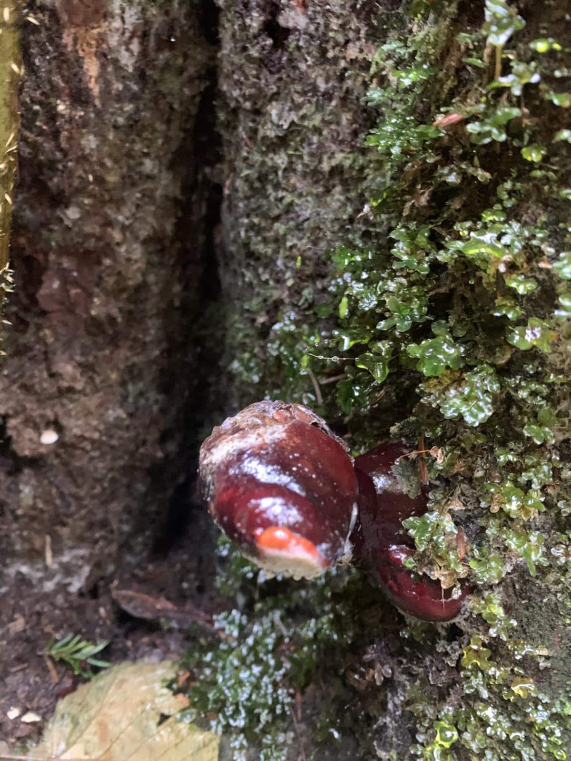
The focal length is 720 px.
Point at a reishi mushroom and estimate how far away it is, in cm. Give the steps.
Position in the image: (315, 504)
Endpoints: (210, 435), (461, 597)
Apparent size = sqrt((461 - 210)^2 + (597 - 435)^2) = 299 px
True size ≈ 8.6 cm
Depth = focal length * true size / apparent size = 720 * 8.6 / 299 = 20.7 cm
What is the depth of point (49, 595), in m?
0.34
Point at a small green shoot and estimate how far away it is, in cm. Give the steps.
Position in the image: (77, 654)
Endpoints: (46, 645), (110, 664)
Apparent size = sqrt((110 - 46)^2 + (664 - 645)^2) = 67 px
True size ≈ 3.1 cm
Depth = focal length * true size / apparent size = 720 * 3.1 / 67 = 33.3 cm
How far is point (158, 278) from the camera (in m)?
0.33
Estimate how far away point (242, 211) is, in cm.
31.0
